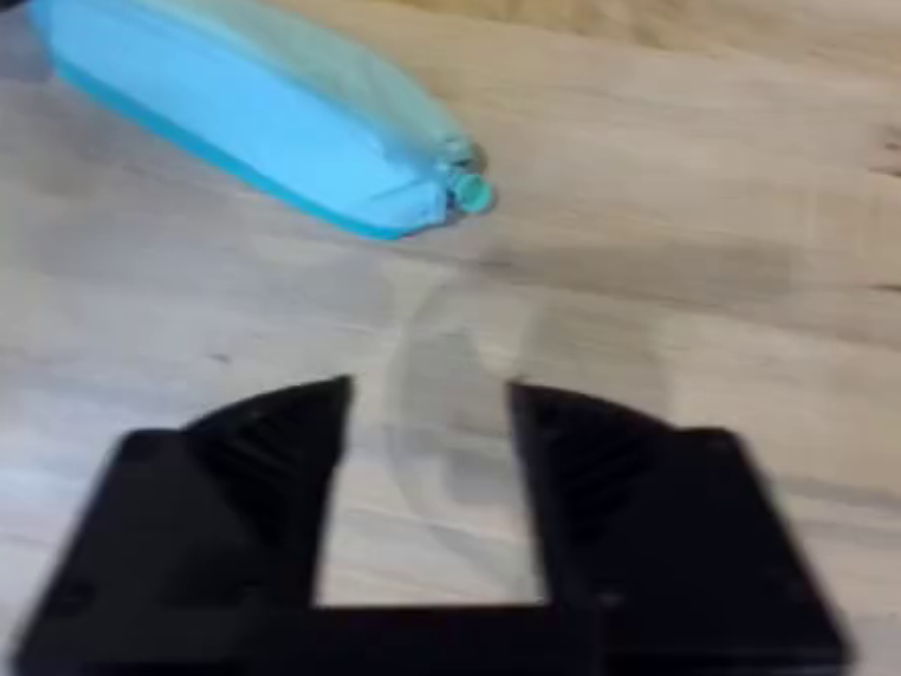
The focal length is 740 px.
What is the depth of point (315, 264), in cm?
41.8
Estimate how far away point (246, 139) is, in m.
0.365
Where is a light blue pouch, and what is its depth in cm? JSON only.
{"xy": [254, 88], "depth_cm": 33.9}
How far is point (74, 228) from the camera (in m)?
0.423
